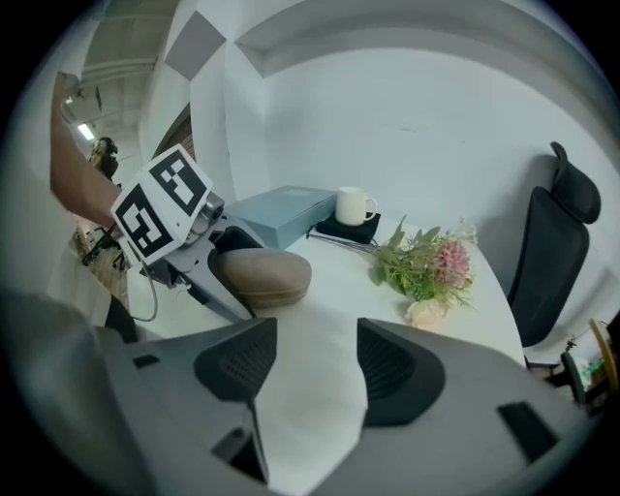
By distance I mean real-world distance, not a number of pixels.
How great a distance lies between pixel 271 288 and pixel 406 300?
0.197 metres

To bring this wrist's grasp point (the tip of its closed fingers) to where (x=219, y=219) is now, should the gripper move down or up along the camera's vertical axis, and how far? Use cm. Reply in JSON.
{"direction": "up", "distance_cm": 9.2}

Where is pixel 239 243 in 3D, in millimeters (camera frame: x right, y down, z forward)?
(-117, -6, 218)

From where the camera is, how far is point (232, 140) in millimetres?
443

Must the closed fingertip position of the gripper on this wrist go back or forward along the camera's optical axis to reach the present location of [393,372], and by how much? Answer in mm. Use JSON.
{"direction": "back", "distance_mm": 51}

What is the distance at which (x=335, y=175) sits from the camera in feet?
1.670

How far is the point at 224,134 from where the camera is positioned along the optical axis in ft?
1.394

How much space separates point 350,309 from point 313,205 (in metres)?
0.263

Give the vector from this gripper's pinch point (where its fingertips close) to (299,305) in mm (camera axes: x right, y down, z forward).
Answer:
(-12, 30, 94)

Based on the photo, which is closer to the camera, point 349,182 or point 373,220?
point 373,220

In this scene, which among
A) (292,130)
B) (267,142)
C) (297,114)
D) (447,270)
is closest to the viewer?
(447,270)

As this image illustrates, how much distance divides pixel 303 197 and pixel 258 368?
427mm

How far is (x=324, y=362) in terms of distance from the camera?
5.34 inches

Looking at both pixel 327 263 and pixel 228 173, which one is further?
pixel 228 173

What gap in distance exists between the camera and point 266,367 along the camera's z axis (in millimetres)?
79

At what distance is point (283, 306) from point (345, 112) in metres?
0.578

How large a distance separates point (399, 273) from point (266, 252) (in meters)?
0.195

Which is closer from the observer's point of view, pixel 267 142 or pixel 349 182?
pixel 349 182

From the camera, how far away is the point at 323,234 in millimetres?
369

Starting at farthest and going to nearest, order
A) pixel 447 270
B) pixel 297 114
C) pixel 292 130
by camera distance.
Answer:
pixel 292 130
pixel 297 114
pixel 447 270

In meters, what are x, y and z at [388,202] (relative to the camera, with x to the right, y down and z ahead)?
(0.260, -0.154, 0.462)

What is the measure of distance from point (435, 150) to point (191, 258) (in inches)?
23.66

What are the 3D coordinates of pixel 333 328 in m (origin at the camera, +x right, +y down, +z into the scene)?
(0.025, 0.103, 0.170)

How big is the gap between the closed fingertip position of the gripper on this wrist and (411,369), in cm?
7.9

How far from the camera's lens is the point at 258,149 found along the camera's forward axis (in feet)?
1.787

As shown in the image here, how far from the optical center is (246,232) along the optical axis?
0.706 ft

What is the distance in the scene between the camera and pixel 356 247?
0.317 m
